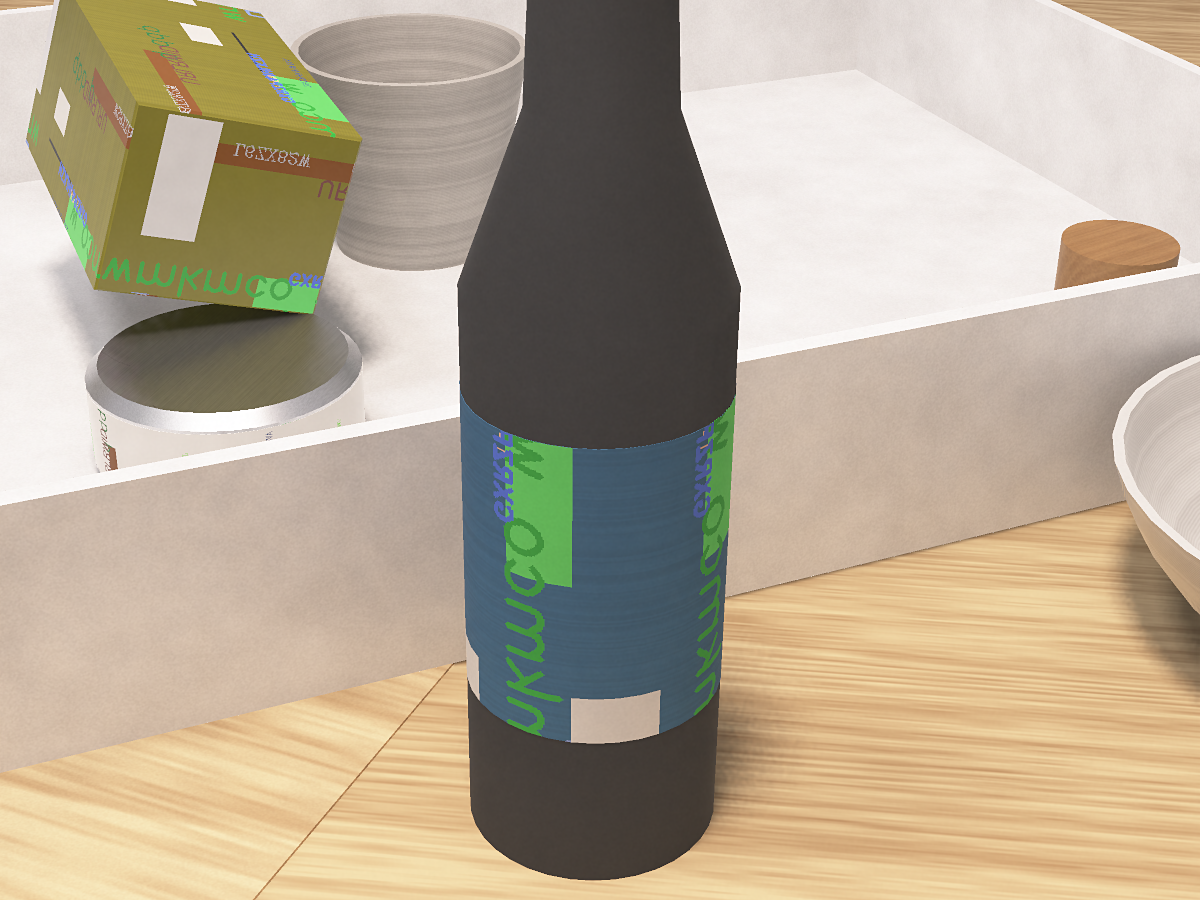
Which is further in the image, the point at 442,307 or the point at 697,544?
the point at 442,307

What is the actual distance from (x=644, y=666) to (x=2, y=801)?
167 mm

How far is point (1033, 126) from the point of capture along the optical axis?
2.746 ft

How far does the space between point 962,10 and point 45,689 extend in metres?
0.558

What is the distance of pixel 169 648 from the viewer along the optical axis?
1.587 feet

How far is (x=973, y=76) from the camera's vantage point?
2.859ft

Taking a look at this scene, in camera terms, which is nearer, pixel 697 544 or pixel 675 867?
pixel 697 544

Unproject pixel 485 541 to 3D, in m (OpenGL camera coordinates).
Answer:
(-0.025, -0.020, -0.418)

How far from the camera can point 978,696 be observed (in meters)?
0.514

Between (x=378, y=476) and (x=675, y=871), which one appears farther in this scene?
(x=378, y=476)

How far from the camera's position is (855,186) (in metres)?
0.825

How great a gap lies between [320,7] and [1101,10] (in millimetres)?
467

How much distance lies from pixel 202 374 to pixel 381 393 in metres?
0.081

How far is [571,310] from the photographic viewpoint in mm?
381

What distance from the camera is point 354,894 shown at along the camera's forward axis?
0.444m

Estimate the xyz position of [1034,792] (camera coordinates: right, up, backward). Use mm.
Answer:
(108, -85, -480)

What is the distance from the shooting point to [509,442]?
400 millimetres
